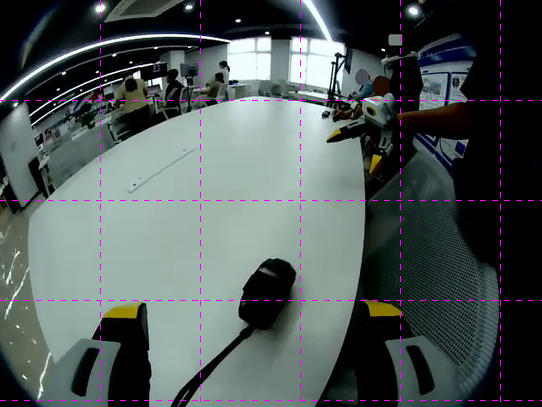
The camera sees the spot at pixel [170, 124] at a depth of 88.9cm.
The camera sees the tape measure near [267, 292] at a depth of 16.9cm.
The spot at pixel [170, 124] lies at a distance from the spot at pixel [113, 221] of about 79.1cm.
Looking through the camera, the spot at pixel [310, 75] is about 460.7cm away.
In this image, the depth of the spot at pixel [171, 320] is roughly 19.3cm.
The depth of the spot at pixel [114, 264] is 24.1cm.
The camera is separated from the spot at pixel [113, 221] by 32.2cm.
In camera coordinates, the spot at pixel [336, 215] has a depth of 36.8cm.
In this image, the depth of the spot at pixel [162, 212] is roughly 35.4cm.
